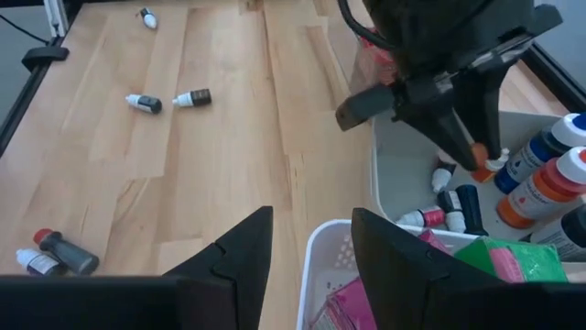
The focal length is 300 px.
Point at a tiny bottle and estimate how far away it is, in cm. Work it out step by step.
Location: (495, 168)
Edges: (476, 181), (508, 149)
Size in the image = sqrt((508 - 476)**2 + (181 - 149)**2) = 45 px
Real size ~ 4.7 cm
Distance from the camera = focal length * real size / size in the image = 300 * 4.7 / 45 = 31.3 cm
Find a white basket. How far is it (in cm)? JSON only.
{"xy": [330, 270], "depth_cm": 26.2}
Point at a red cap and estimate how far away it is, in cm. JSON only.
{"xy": [46, 230], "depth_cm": 28.3}
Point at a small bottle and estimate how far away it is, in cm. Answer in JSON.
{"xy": [554, 186], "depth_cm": 24.1}
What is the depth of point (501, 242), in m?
0.161
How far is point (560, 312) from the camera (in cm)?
3.4
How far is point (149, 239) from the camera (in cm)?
29.2
